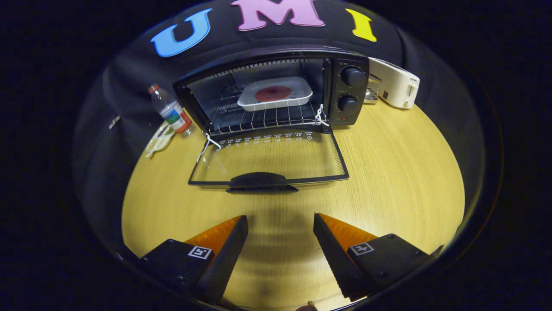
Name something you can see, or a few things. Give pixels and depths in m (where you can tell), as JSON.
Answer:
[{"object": "white tray", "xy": [276, 93]}, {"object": "wrapper", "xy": [160, 139]}, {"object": "wooden table", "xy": [401, 173]}, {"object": "door handle", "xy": [258, 180], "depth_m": 0.199}, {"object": "white toaster", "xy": [394, 82]}, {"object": "wire rack", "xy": [262, 116]}]

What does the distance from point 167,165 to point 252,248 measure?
0.35 meters

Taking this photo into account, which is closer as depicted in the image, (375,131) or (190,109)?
(190,109)

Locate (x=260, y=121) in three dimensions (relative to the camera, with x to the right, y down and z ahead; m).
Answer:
(-0.039, -0.084, 0.269)

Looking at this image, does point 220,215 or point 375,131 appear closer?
point 220,215

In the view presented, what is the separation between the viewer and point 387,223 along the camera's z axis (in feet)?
0.51

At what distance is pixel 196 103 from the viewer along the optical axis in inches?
8.62

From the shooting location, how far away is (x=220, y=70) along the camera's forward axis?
158mm

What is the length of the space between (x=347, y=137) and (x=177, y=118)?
0.43 metres

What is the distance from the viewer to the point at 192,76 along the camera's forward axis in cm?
15.4

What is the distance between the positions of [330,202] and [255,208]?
0.411ft

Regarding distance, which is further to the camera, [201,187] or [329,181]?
[201,187]

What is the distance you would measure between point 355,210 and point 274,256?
155 mm

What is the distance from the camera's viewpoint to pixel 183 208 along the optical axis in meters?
0.23

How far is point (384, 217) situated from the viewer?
0.17m

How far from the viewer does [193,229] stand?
200 mm

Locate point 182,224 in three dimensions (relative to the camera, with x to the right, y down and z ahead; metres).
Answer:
(-0.213, 0.166, 0.209)

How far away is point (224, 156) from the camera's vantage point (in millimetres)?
289
